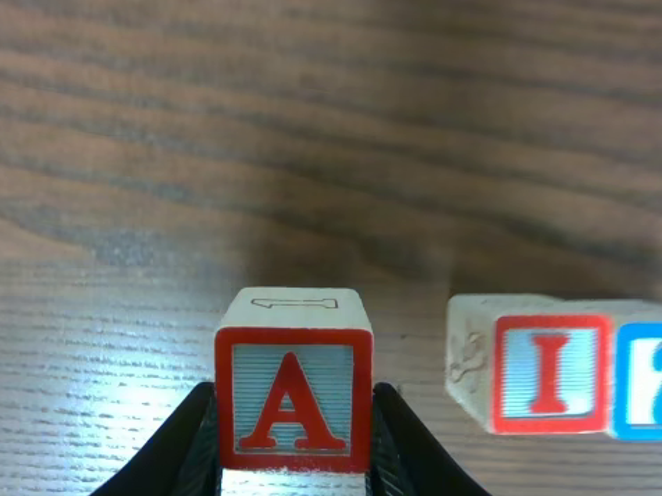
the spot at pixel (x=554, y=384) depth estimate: 4.5 inches.
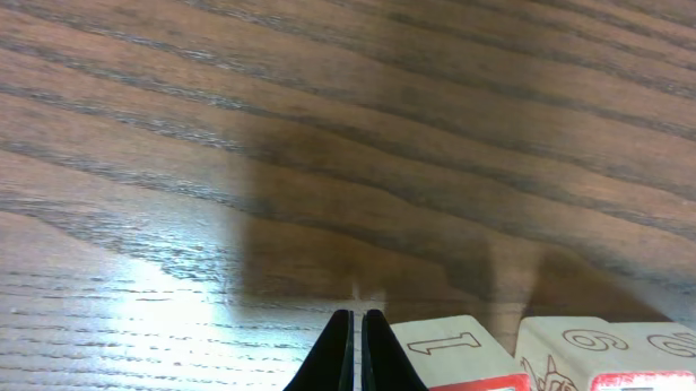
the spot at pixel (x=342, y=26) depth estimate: 3.8 inches.
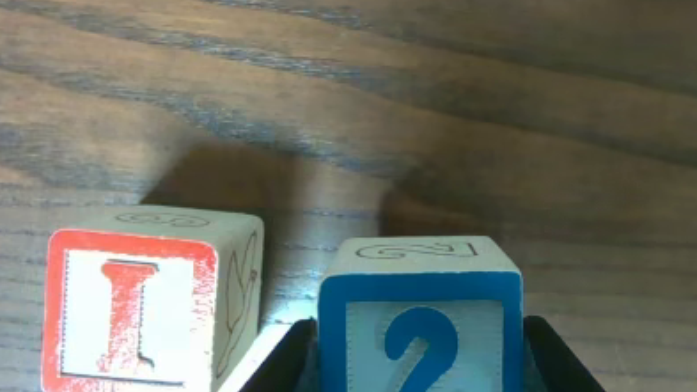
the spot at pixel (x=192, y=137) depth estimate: 5.1 inches.
